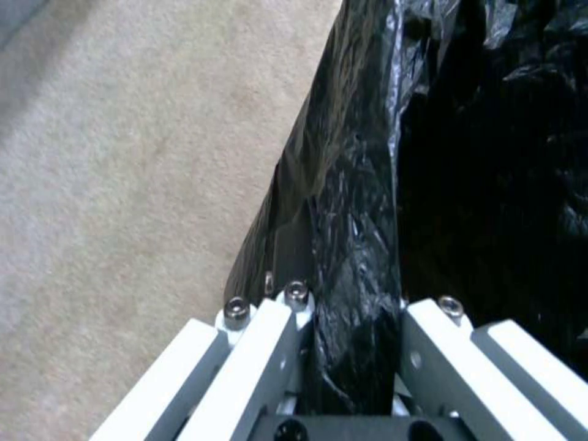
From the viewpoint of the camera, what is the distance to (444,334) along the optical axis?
0.247 ft

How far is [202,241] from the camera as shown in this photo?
376 millimetres

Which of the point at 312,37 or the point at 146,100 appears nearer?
the point at 146,100

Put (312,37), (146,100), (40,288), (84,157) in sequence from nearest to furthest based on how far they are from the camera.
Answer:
(40,288) → (84,157) → (146,100) → (312,37)

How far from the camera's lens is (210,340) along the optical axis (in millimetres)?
78

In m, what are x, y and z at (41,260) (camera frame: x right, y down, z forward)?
(-0.275, 0.034, 0.323)

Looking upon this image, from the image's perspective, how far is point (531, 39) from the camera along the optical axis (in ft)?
0.55

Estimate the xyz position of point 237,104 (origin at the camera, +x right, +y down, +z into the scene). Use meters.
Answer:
(-0.085, -0.129, 0.450)

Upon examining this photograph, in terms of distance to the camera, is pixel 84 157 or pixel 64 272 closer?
pixel 64 272

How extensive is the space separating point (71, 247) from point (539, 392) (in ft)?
1.33

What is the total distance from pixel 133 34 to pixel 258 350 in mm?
482

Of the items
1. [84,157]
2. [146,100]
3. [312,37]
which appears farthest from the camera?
[312,37]

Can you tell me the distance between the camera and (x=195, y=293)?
1.170 ft

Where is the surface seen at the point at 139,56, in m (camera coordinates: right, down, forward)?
(-0.222, -0.175, 0.426)

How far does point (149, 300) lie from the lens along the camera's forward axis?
341mm

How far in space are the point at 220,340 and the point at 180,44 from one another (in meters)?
0.46

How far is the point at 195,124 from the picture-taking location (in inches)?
16.52

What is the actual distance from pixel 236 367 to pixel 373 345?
40mm

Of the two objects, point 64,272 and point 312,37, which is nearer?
point 64,272

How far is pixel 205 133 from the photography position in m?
0.42

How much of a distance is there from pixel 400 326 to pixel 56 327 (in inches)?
14.30

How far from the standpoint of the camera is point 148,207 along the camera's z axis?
36.9 centimetres

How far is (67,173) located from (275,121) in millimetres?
274
